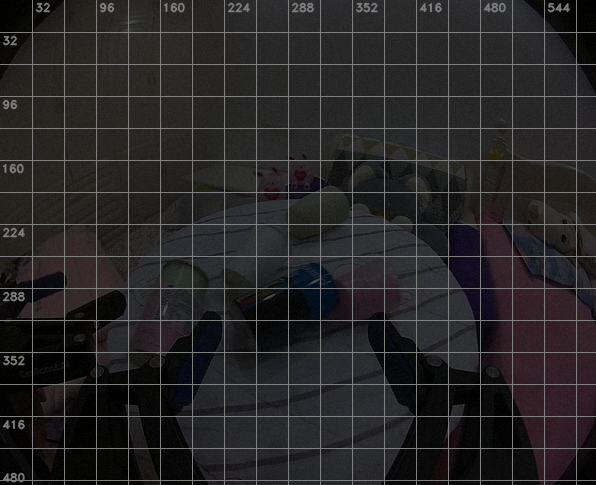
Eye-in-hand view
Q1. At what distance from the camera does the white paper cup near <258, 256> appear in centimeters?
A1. 29.0 cm

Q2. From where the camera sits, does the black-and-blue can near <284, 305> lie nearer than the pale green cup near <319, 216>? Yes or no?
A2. yes

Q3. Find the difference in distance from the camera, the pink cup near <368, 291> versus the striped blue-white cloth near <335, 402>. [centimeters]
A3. 5.6 cm

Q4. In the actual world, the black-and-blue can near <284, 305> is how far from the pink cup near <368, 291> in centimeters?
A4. 9.3 cm

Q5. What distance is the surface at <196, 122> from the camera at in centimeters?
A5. 168.3 cm

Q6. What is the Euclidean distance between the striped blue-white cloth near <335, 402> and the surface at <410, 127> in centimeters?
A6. 121.3 cm

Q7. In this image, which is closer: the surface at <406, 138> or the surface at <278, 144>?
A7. the surface at <406, 138>

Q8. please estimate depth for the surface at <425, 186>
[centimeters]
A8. 81.6 cm

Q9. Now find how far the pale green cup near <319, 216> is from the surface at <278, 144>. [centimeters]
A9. 122.8 cm

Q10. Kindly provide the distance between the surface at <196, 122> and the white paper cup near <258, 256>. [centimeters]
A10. 202.2 cm

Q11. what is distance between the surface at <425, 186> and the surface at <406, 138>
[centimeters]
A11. 35.0 cm

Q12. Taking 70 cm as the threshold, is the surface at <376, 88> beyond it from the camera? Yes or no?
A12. yes

